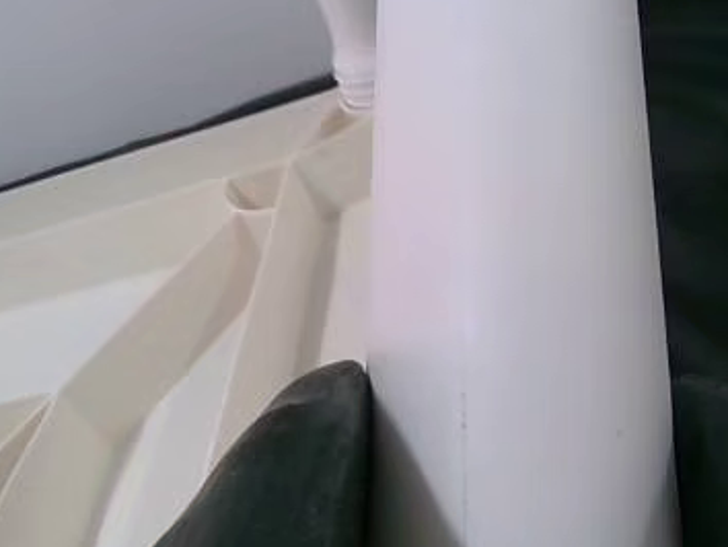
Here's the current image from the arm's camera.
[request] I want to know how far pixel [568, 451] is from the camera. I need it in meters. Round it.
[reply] 0.07 meters
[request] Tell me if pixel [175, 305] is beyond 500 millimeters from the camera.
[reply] no
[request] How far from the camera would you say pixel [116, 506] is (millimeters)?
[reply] 260 millimeters
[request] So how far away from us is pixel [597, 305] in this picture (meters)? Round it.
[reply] 0.08 meters
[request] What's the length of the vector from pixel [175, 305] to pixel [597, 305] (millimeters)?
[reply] 244 millimeters
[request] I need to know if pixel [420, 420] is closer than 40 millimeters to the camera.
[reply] no
